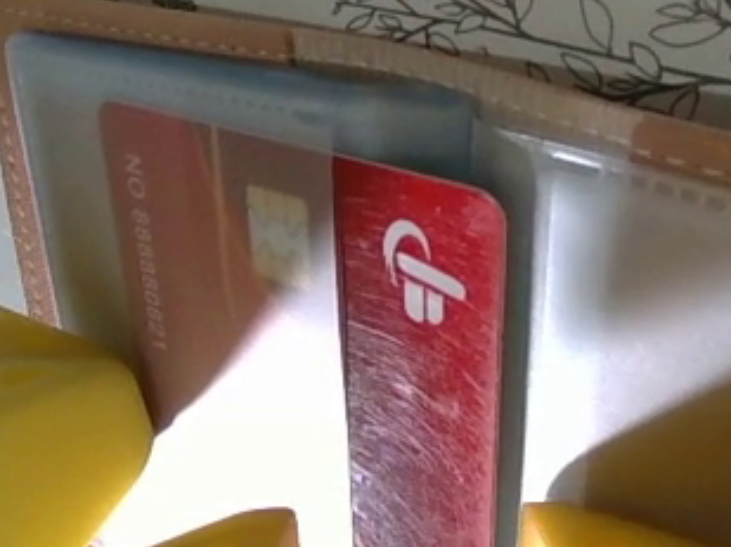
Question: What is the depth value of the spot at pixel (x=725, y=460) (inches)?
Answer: 3.3

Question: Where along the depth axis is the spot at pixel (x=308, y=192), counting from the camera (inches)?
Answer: 3.8

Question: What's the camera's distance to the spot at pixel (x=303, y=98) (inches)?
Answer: 3.7

